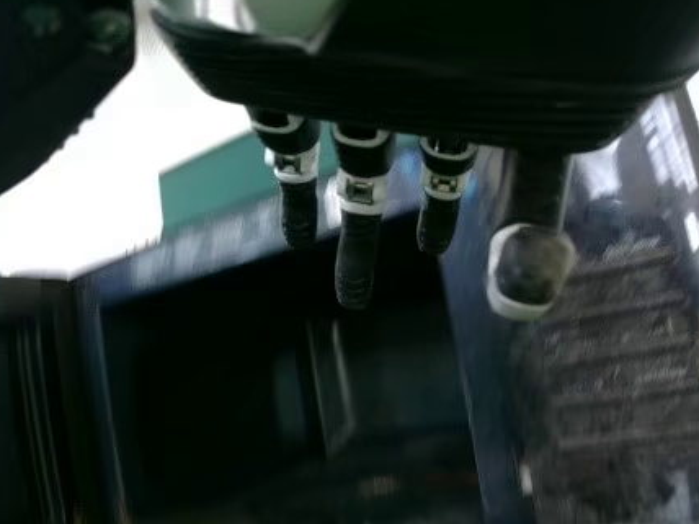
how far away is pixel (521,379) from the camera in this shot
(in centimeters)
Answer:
23.3 cm
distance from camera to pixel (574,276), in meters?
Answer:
0.220 m
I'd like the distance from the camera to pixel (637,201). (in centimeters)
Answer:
20.8 cm
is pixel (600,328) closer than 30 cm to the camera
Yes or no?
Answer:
yes
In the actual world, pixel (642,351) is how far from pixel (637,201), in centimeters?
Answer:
5.6 cm
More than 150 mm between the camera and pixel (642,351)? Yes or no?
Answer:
yes
